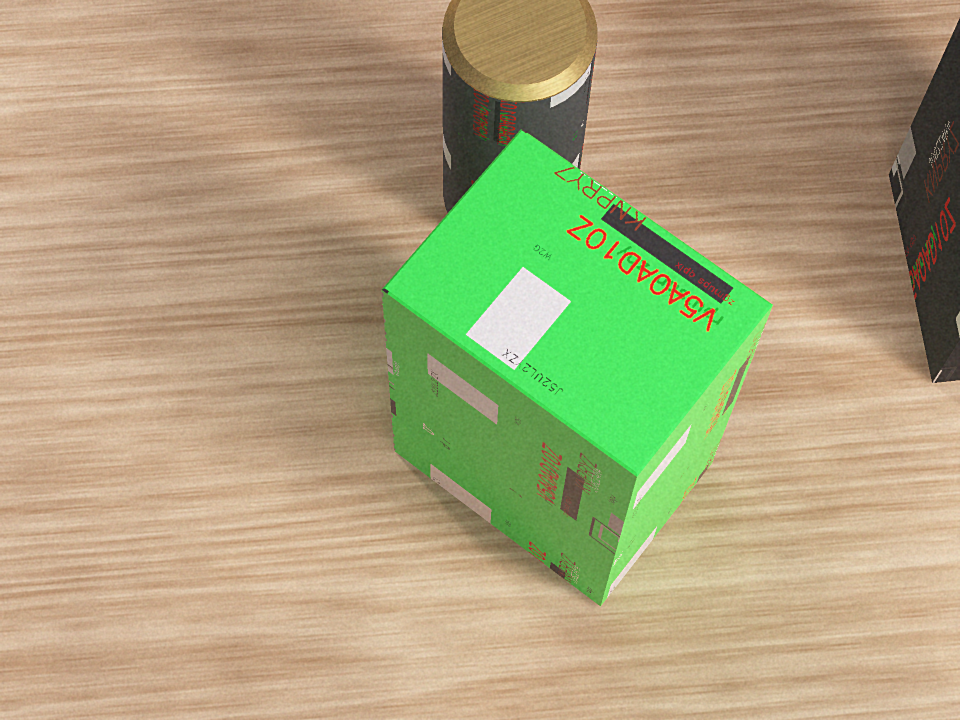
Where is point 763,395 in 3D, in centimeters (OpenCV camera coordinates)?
(10.9, 1.4, 79.2)

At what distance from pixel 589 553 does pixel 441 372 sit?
0.10 m

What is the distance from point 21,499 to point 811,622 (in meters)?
0.30

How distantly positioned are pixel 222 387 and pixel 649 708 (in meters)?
0.20

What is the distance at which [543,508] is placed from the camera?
707 millimetres

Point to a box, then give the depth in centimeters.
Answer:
(564, 363), 62.4 centimeters

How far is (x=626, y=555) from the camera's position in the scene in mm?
726

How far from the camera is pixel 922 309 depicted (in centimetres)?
79.6

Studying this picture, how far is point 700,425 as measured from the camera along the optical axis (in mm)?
670

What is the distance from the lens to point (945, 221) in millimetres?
753

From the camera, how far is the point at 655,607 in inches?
29.97

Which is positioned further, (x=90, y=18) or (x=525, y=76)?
(x=90, y=18)

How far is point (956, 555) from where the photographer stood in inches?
30.31

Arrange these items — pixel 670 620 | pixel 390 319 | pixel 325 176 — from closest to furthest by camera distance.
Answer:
pixel 390 319 → pixel 670 620 → pixel 325 176

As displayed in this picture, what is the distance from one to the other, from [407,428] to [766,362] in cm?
15.0

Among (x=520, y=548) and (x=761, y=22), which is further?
(x=761, y=22)

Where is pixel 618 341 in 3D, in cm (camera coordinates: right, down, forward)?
(4.2, -0.6, 62.7)

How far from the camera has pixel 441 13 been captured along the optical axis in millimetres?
850
